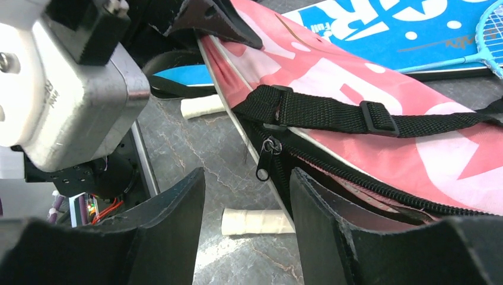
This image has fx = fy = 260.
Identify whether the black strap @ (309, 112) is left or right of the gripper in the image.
Right.
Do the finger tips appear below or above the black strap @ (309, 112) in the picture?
Below.
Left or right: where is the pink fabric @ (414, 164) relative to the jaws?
Right.
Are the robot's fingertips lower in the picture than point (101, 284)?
No.
